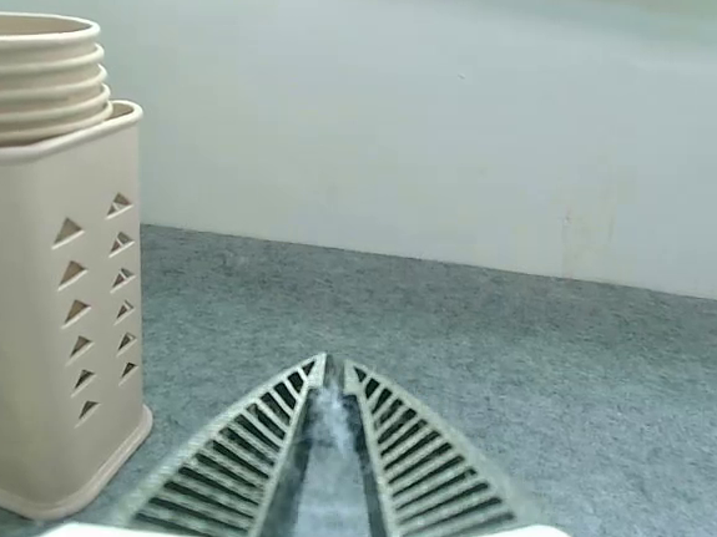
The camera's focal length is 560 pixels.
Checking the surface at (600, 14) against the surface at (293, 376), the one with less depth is the surface at (293, 376).
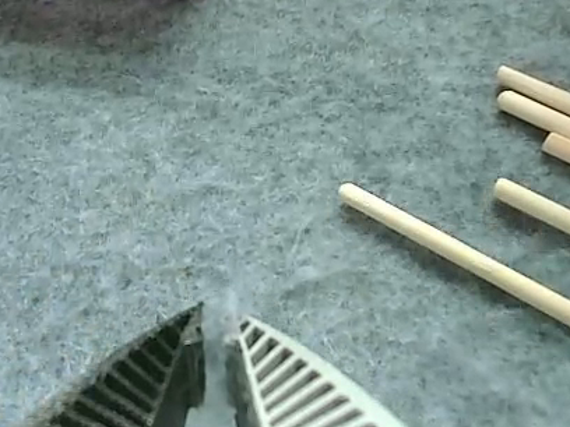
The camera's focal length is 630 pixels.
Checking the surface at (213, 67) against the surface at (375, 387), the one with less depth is the surface at (375, 387).
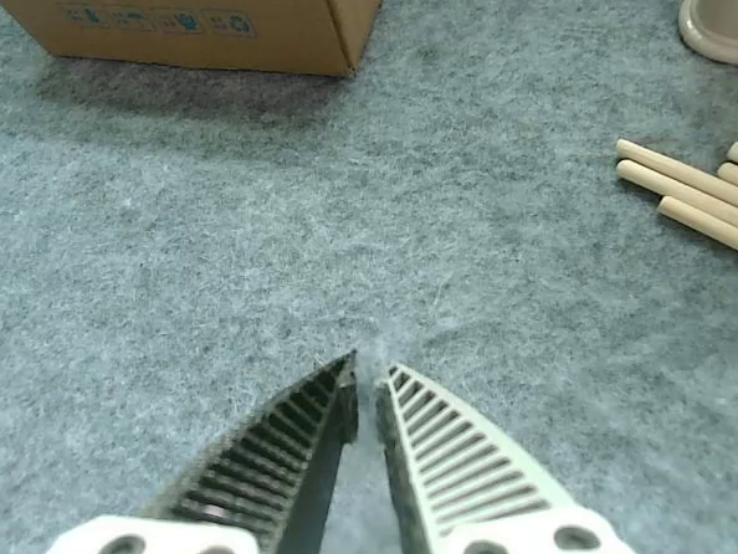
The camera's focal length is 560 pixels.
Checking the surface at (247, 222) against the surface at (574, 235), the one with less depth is the surface at (574, 235).
